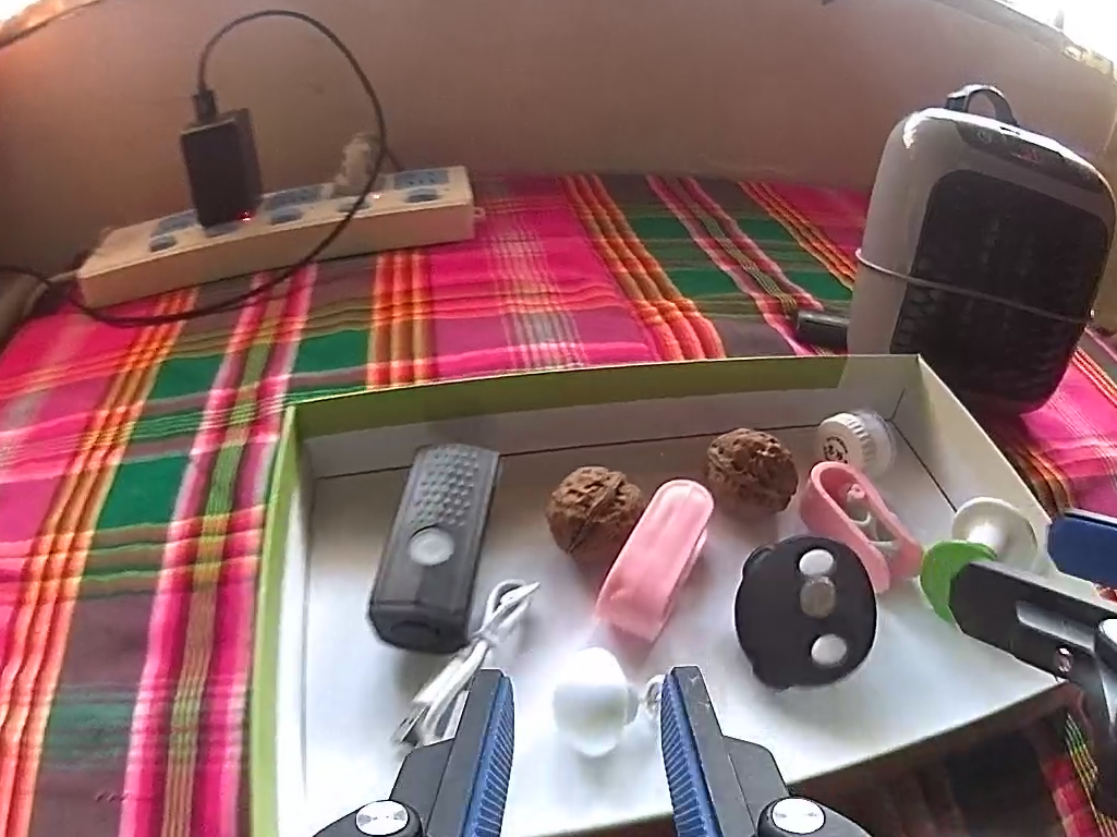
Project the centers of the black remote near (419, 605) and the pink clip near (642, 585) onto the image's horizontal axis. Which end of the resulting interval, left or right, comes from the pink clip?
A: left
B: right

B

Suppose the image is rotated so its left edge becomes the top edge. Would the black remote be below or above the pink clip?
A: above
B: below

A

